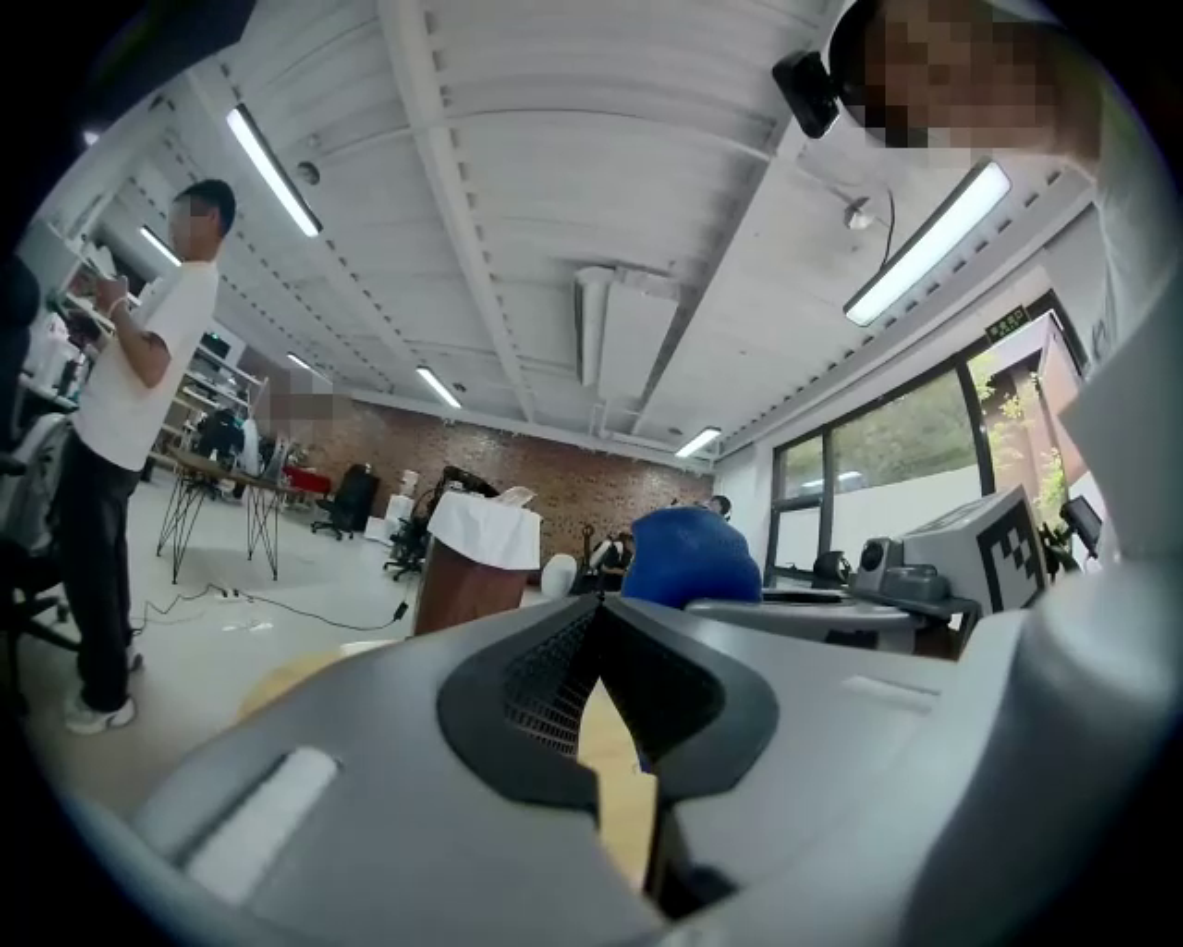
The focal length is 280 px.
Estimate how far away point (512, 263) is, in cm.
195.7
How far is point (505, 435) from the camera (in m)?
4.80
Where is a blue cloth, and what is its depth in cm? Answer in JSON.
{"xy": [692, 557], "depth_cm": 12.6}
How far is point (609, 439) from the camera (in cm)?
475.8
